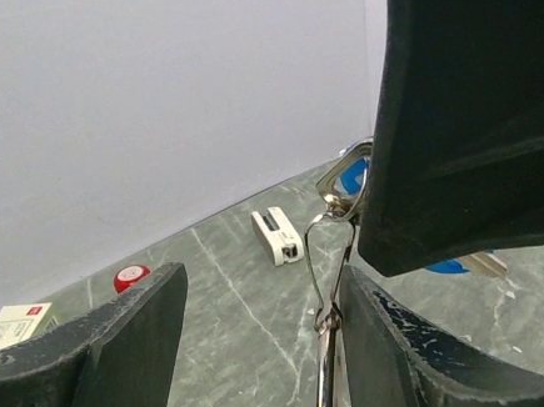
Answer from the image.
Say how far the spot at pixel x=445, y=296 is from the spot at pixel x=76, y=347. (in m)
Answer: approx. 0.452 m
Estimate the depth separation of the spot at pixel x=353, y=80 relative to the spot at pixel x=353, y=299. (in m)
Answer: approx. 0.711 m
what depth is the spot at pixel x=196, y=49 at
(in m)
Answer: approx. 0.639 m
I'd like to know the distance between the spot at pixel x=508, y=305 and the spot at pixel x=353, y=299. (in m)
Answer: approx. 0.398 m
